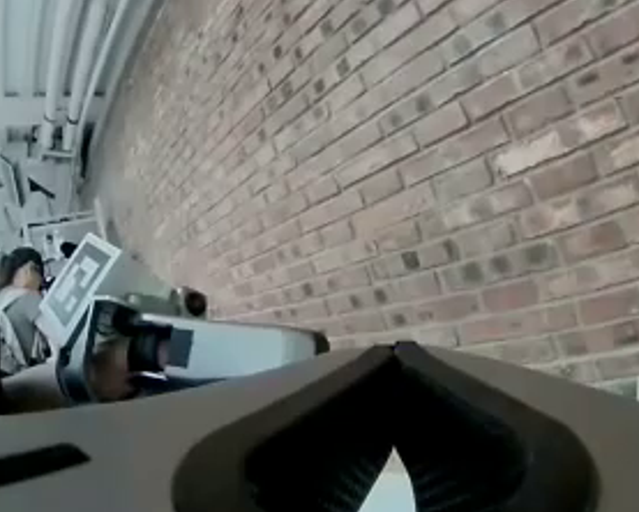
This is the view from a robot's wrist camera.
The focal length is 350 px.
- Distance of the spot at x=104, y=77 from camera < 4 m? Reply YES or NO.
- YES
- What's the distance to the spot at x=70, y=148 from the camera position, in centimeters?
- 254.1 cm
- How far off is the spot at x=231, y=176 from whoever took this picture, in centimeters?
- 117.4 cm
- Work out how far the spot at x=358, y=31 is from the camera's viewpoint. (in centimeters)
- 66.4 cm
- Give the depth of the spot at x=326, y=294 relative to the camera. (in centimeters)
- 97.4 cm
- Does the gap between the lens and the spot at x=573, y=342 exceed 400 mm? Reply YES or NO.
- YES
